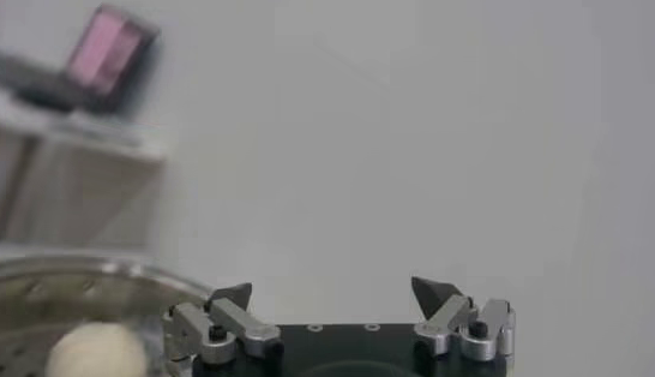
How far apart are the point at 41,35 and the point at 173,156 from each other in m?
0.83

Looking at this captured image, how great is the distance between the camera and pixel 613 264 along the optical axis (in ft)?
1.45

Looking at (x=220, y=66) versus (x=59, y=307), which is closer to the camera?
(x=59, y=307)

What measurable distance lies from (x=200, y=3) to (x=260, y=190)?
1.804 ft

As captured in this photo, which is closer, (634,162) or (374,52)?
(634,162)

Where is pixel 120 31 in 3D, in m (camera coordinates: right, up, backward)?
(-0.573, 0.432, -1.076)

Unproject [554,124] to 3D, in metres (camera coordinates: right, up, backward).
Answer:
(0.288, 0.081, -0.508)

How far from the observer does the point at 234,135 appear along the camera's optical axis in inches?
32.04

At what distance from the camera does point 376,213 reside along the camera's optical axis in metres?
0.61

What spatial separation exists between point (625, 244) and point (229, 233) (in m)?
0.61

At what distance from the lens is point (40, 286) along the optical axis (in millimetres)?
339

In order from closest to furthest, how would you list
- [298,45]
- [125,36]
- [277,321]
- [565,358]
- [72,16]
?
[565,358] → [277,321] → [298,45] → [125,36] → [72,16]

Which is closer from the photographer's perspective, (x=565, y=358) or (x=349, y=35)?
(x=565, y=358)

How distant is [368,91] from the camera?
2.187ft

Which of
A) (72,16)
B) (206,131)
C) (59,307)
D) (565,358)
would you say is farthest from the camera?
(72,16)

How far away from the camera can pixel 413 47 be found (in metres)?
0.65

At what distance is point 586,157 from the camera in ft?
1.58

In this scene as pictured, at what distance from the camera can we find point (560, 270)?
18.38 inches

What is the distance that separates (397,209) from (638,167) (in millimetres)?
289

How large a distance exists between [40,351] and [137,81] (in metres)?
0.88

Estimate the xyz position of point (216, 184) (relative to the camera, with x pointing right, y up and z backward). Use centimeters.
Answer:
(-23.1, 0.9, -81.4)

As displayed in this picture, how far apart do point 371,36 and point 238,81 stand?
12.14 inches

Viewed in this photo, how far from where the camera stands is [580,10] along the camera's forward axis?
0.52m
